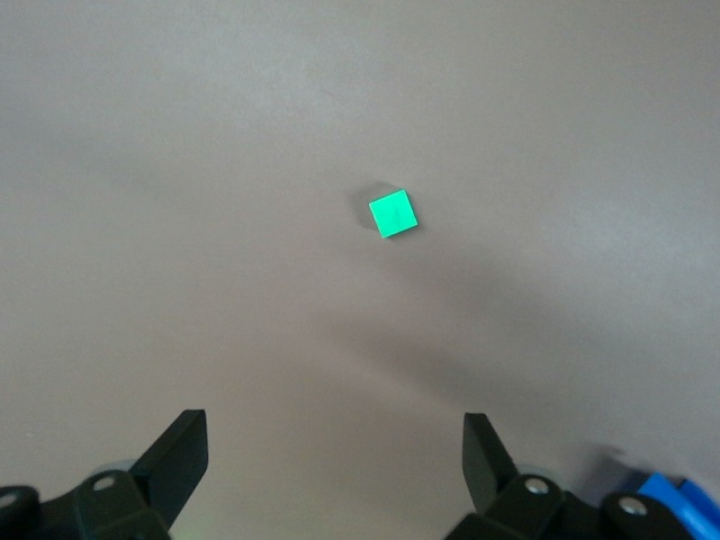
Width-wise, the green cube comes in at 3.4 centimeters.
